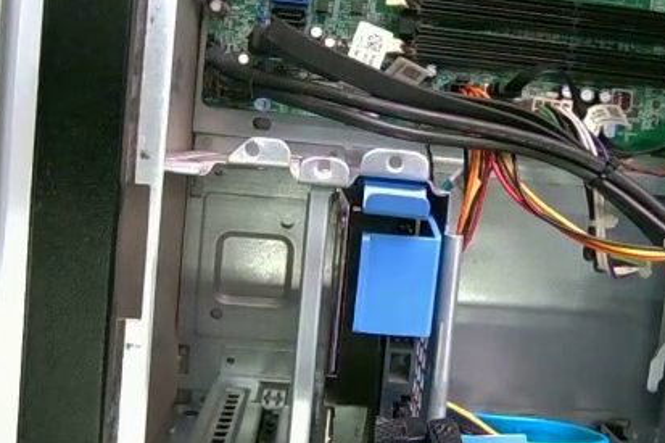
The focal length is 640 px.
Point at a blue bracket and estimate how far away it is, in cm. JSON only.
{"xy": [396, 292], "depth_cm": 16.6}
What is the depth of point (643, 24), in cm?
30.7
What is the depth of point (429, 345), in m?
0.178
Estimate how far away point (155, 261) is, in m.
0.154
